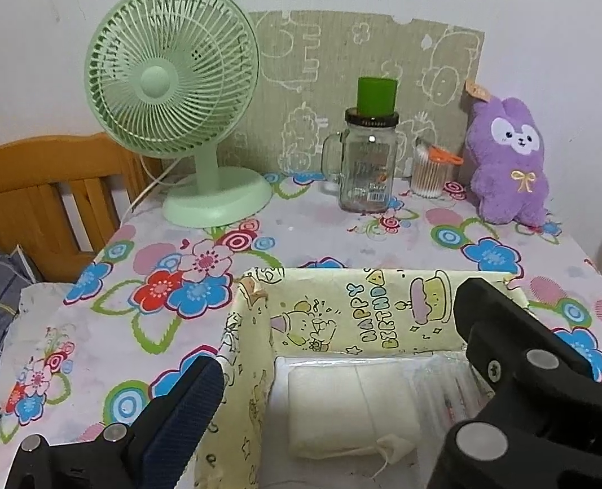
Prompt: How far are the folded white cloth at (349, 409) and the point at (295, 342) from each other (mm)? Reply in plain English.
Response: The real-world distance between the folded white cloth at (349, 409) and the point at (295, 342) is approximately 70 mm.

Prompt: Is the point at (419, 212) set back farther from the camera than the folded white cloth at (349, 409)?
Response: Yes

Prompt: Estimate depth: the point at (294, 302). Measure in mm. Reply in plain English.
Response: In this image, the depth of the point at (294, 302) is roughly 239 mm.

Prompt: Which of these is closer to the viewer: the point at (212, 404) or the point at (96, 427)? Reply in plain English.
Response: Looking at the point at (212, 404) and the point at (96, 427), what sits nearer the lens is the point at (212, 404).

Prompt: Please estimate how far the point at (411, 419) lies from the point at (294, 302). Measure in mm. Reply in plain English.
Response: The distance from the point at (411, 419) to the point at (294, 302) is 113 mm.

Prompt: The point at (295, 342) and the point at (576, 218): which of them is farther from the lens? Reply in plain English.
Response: Between the point at (295, 342) and the point at (576, 218), the one lying at greater depth is the point at (576, 218).

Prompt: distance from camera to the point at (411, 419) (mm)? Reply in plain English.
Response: In camera coordinates, the point at (411, 419) has a depth of 200 mm.

